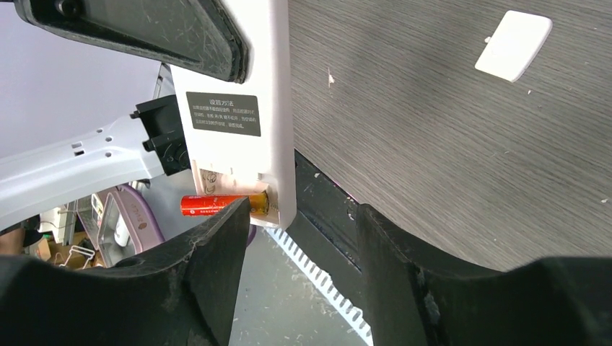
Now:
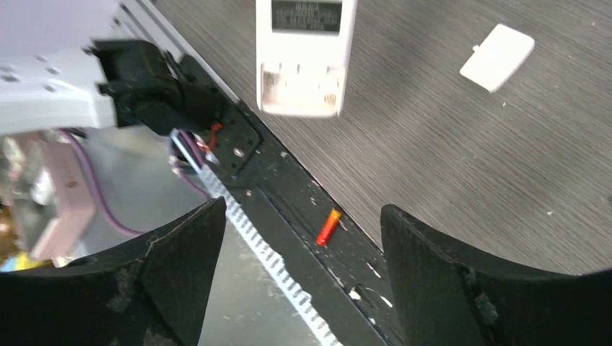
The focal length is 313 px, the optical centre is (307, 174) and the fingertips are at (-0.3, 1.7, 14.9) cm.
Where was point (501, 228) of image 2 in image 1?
[549, 223]
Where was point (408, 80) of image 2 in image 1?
[424, 84]
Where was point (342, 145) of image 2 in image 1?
[370, 158]
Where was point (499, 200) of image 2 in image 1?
[542, 192]
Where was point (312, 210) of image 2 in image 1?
[350, 225]
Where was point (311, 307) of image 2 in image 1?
[364, 322]
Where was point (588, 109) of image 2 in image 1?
out of view
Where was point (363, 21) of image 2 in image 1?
[370, 35]
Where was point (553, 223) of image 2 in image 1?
[610, 212]
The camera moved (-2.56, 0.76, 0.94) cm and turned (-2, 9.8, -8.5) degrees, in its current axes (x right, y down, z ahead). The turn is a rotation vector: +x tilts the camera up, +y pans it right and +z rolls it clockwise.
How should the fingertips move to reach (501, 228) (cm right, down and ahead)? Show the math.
Match in image 1: (549, 223)
Lens distortion: small
Corrected for the turn = (549, 223) rotated by (2, -9.8, 8.5) degrees = (464, 235)
Shift in x = 464 − 501 = -37 px
Pixels from centre = 464 − 307 = 157 px
Depth = (focal length × move right − pixels from centre × move ahead) ÷ shift = (313 × (-2.56) − 157 × 0.94) ÷ (-37) = (-801.28 − 147.58) ÷ (-37) = -948.86 ÷ (-37) = 25.6 cm
Right of the camera ≈ 16.0 cm
Down from the camera ≈ 4.5 cm
From the fingertips = (right, down, depth) − fingertips = (16.0, 4.5, 25.6) − (-0.3, 1.7, 14.9) = (16.3, 2.8, 10.7) cm
Would closing now pinch that exact spot? no
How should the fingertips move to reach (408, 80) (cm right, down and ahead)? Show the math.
Match in image 1: (424, 84)
Lens distortion: small
Corrected for the turn = (424, 84) rotated by (2, -9.8, 8.5) degrees = (379, 91)
Shift in x = 379 − 408 = -29 px
Pixels from centre = 379 − 307 = 72 px
Depth = (focal length × move right − pixels from centre × move ahead) ÷ shift = (313 × (-2.56) − 72 × 0.94) ÷ (-29) = (-801.28 − 67.68) ÷ (-29) = -868.96 ÷ (-29) = 30.0 cm
Right of the camera = (x − centre x) × depth ÷ focal length = (408 − 307) × 30.0 ÷ 313 = 9.7 cm
Down from the camera = (y − centre y) × depth ÷ focal length = (80 − 174) × 30.0 ÷ 313 = -9.0 cm
From the fingertips = (right, down, depth) − fingertips = (9.7, -9.0, 30.0) − (-0.3, 1.7, 14.9) = (10.0, -10.7, 15.1) cm
Would closing now pinch that exact spot? no
